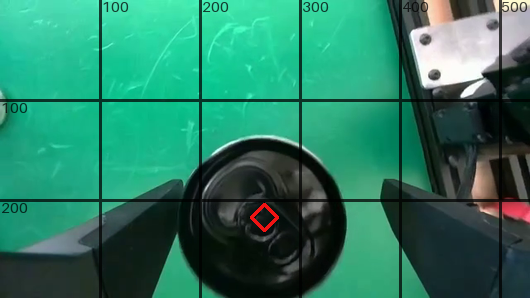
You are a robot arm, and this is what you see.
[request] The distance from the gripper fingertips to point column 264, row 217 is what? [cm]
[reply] 2.4 centimetres.
